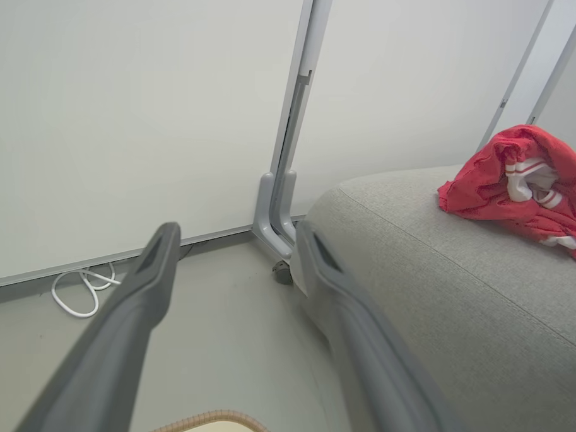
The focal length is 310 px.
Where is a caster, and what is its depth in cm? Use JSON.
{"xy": [280, 272], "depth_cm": 80.6}
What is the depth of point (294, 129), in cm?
79.7
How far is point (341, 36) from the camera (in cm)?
72.2
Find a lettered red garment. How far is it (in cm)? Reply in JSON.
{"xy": [527, 185], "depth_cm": 38.9}
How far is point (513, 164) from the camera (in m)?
0.37
